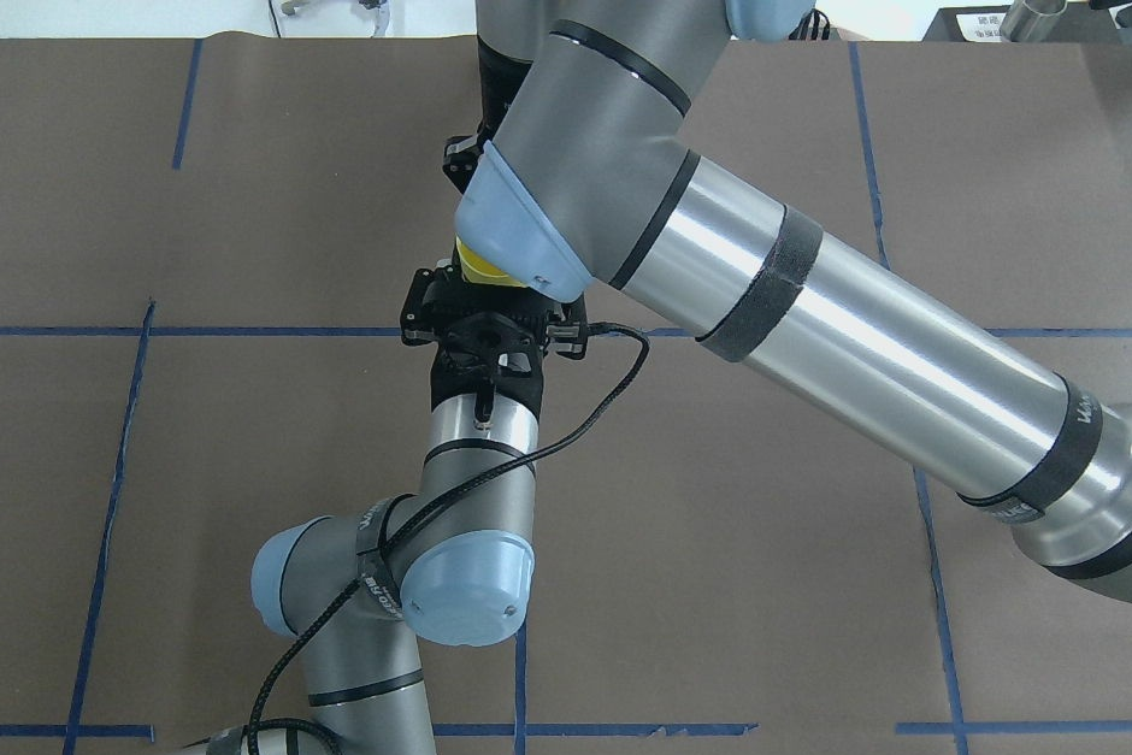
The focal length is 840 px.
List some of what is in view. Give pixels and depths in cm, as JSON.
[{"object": "metal cup", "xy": [1027, 22], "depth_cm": 107.7}]
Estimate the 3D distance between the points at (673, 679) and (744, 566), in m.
0.130
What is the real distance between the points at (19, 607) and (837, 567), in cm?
77.8
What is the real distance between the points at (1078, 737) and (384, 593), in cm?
65.4
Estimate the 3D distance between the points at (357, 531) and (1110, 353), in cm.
81.9
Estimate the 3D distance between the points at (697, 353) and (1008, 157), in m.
0.455
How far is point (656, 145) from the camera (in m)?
0.385
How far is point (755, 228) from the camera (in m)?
0.386
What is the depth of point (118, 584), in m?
0.798
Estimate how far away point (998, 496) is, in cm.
41.7
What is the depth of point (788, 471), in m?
0.850
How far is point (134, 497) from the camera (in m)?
0.828
